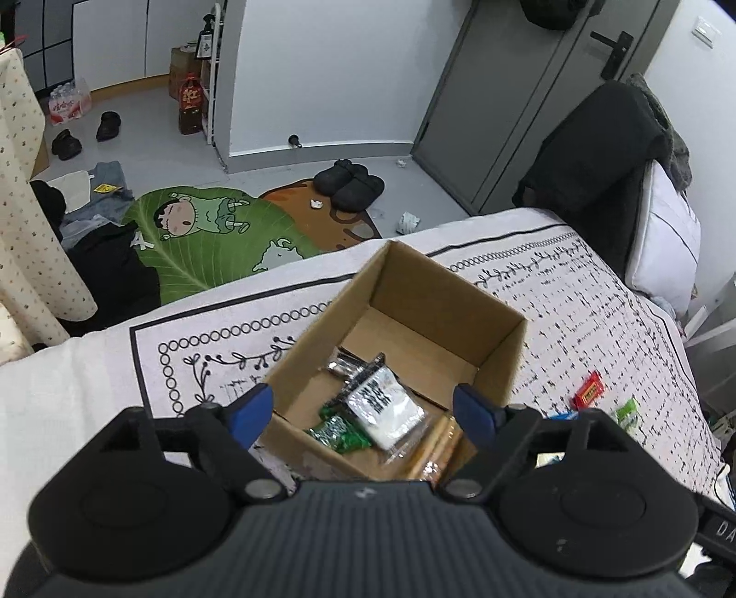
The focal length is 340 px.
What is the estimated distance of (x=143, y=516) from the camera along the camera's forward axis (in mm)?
44

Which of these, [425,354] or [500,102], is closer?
[425,354]

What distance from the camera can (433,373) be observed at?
1.120 ft

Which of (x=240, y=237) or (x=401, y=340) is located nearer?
(x=401, y=340)

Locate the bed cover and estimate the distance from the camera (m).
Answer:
[575, 313], 0.458 m

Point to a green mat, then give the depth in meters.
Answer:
[207, 235], 0.951 meters

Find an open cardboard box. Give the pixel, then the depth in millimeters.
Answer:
(442,295), 324 millimeters

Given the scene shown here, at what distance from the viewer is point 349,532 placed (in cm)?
4.8

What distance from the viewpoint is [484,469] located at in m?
0.065

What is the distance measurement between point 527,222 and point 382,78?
98.6cm

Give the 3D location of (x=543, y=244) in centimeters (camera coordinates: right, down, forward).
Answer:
(32.0, -11.2, 54.7)

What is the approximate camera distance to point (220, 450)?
2.81 inches

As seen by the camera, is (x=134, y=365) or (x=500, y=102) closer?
(x=134, y=365)

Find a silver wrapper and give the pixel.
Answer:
(343,366)

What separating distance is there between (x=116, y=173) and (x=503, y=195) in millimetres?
1544

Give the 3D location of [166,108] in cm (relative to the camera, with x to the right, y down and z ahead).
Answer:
(-104.4, -104.9, 136.3)

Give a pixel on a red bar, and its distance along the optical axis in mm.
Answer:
(588, 391), 361 mm

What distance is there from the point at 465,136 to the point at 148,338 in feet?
4.698

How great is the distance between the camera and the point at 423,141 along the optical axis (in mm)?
1513

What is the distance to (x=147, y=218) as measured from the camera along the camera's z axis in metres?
0.922

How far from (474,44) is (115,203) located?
152.4 centimetres

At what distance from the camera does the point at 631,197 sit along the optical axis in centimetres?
49.4

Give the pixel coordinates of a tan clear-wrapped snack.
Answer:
(437, 446)
